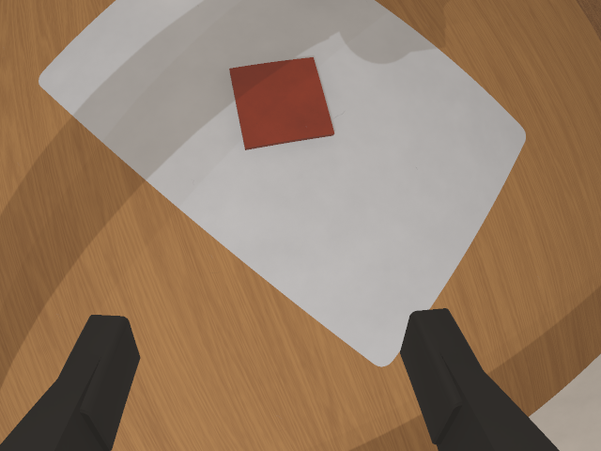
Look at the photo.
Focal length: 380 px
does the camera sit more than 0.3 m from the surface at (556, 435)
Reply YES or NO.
YES.
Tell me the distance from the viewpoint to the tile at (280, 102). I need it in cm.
36.0 cm.
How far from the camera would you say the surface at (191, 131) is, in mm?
350 mm.
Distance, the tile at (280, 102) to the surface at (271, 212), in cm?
10.9 cm.
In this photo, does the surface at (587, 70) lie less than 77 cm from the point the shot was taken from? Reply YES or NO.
YES.
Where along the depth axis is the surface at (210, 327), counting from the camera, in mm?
331 mm.
